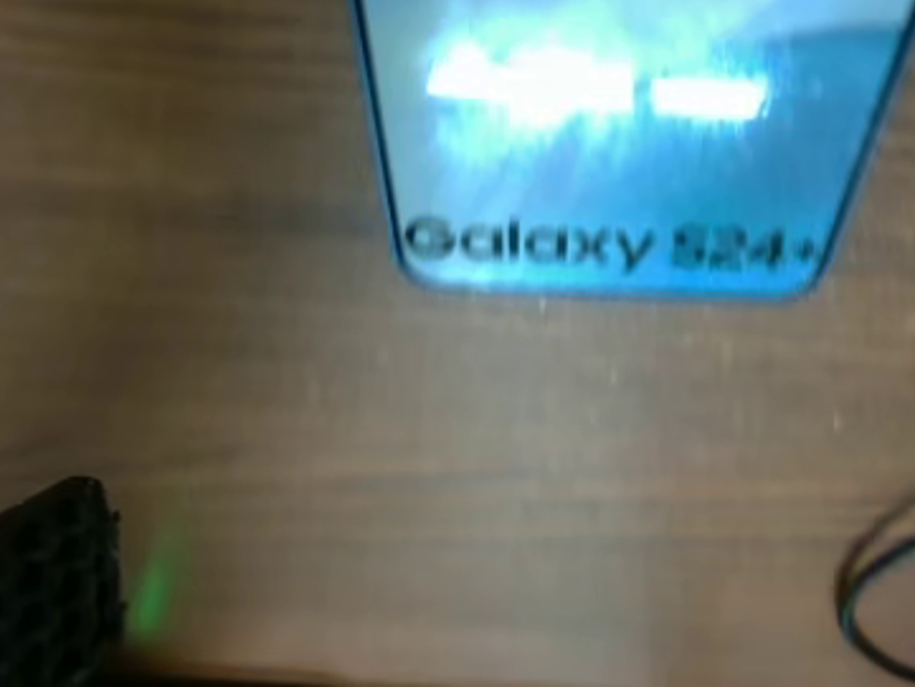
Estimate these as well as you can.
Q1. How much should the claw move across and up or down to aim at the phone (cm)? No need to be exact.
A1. right by 2 cm, up by 5 cm

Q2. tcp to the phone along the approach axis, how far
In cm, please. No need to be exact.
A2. 4 cm

